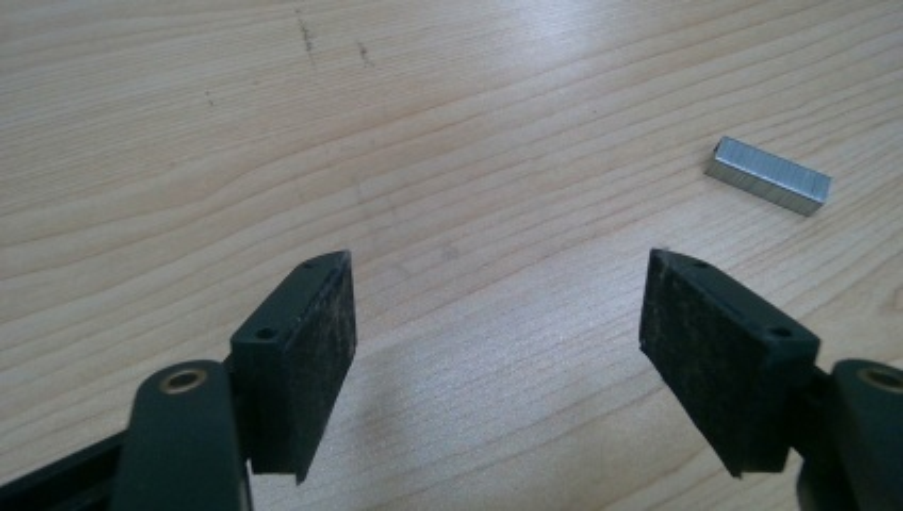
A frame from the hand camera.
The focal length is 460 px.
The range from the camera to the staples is 15.1 cm.
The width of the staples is 1.4 cm.
